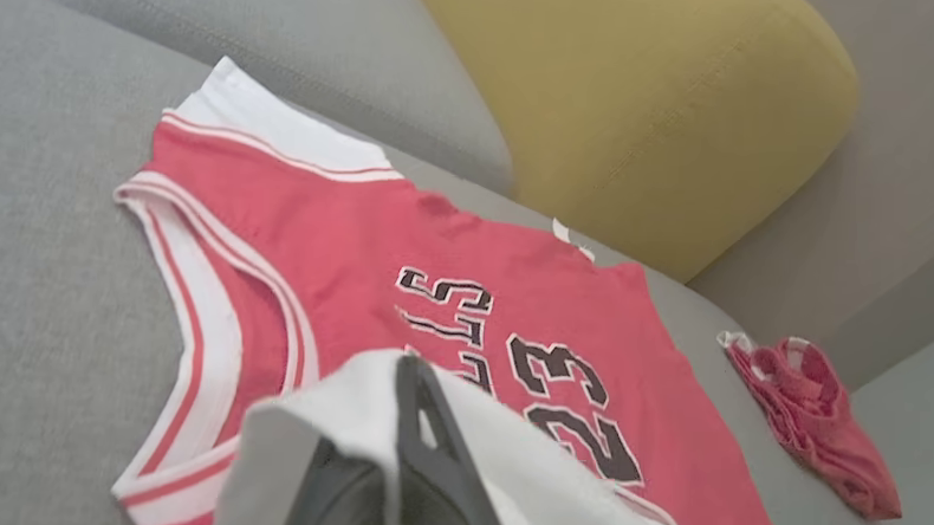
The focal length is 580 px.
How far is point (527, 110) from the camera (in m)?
0.859
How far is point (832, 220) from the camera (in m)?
0.767
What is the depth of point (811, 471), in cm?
49.9
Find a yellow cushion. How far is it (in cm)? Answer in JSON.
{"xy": [663, 72], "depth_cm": 67.6}
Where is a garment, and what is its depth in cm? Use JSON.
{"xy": [790, 377], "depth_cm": 51.9}
